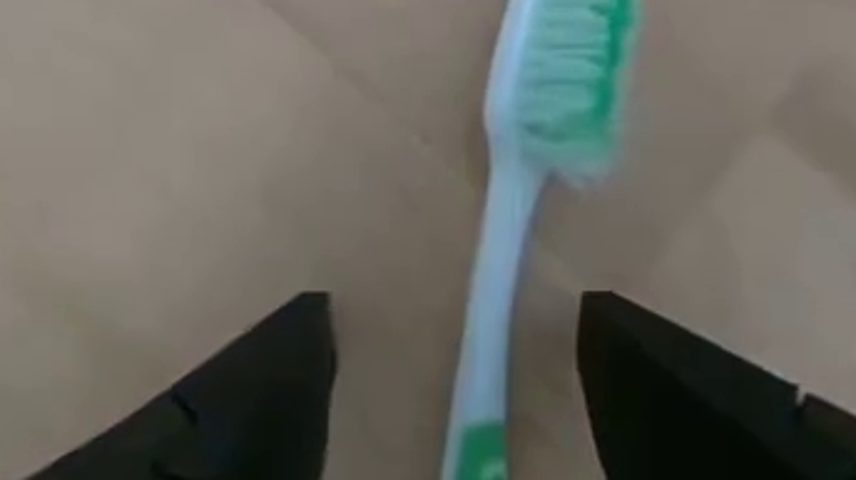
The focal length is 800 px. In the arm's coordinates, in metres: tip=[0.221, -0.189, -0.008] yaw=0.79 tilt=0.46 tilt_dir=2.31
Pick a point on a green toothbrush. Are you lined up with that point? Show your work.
Green toothbrush: at (501, 242)
Where the gripper would land: (451, 321)
Offset right in the picture ≈ 0.006 m
Offset up in the picture ≈ 0.011 m
Picture right, in the arm's axes = (cos(yaw), sin(yaw)) = (cos(0.79), sin(0.79)) = (0.704, 0.710)
Picture up, in the arm's axes = (-sin(yaw), cos(yaw)) = (-0.710, 0.704)
Move = offset right × picture right + offset up × picture up = 0.006 × (0.704, 0.710) + 0.011 × (-0.710, 0.704) = (-0.004, 0.012) m
Target = tip + move = (0.221, -0.189) + (-0.004, 0.012) = (0.217, -0.177) m
Length of the move = √((-0.004)² + 0.012²) = 0.013 m
Lined up (within 0.02 m)? 0.013 < 0.02, so yes
